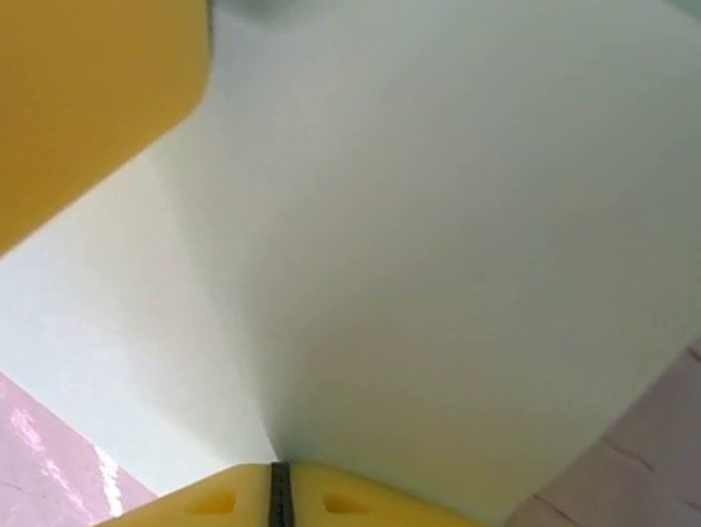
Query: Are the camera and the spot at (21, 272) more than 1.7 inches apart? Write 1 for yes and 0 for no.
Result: 1
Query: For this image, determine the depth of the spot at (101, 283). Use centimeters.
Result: About 9.8 centimeters.
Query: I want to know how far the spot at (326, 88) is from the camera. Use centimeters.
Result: About 6.9 centimeters.
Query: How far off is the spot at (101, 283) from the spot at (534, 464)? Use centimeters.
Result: About 5.9 centimeters.
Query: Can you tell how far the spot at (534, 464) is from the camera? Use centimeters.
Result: About 7.7 centimeters.
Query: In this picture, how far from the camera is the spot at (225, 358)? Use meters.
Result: About 0.092 meters.
